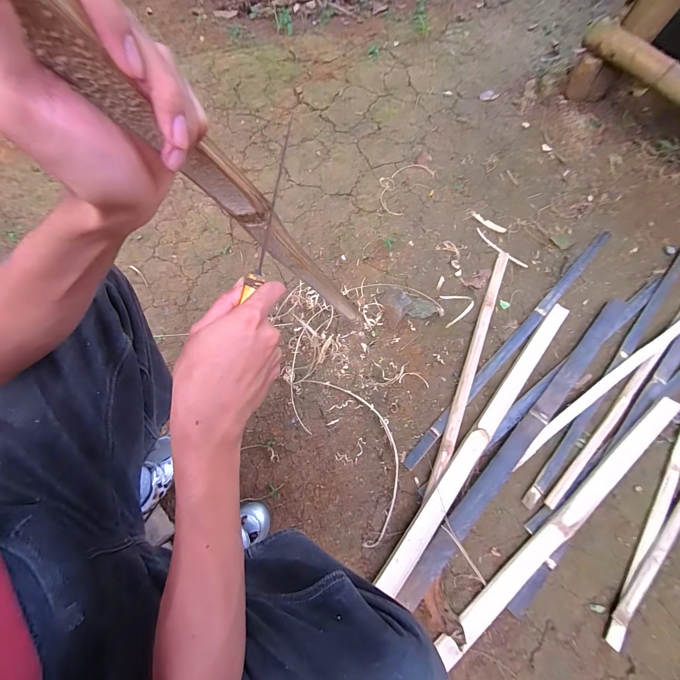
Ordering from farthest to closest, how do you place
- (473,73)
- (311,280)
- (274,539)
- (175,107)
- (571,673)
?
(473,73)
(571,673)
(274,539)
(311,280)
(175,107)

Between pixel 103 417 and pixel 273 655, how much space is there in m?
0.314

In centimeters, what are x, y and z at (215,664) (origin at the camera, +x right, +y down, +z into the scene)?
(-9.4, 24.5, 22.0)

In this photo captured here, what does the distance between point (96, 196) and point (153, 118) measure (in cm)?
5.5

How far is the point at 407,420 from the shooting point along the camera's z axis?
0.699 m

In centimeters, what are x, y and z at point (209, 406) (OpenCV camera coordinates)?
(-9.5, 4.8, 21.2)

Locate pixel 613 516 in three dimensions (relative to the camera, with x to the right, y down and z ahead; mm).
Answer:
(605, 389, 645)

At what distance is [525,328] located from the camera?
759 mm

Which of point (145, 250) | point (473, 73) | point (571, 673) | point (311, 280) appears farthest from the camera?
point (473, 73)

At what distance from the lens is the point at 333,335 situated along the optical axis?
740 mm

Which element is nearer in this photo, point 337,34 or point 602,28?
point 602,28

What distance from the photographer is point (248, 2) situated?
1266 mm

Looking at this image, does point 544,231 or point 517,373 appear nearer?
point 517,373

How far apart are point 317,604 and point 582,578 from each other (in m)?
0.669

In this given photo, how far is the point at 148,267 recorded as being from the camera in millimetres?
808

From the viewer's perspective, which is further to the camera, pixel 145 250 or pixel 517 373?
pixel 145 250

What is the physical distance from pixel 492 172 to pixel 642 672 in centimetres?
124.9

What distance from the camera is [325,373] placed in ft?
2.351

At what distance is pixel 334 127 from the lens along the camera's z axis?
98.6 cm

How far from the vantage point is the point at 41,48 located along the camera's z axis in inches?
4.79

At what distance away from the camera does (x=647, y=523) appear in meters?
0.635

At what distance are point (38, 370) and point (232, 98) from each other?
3.683 ft

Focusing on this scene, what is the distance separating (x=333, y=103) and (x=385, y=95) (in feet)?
0.612
